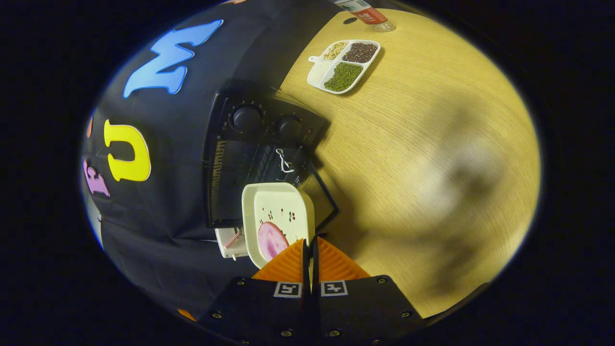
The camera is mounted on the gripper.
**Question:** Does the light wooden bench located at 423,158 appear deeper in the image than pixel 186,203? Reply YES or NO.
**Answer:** NO

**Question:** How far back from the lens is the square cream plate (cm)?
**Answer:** 19.2 centimeters from the camera.

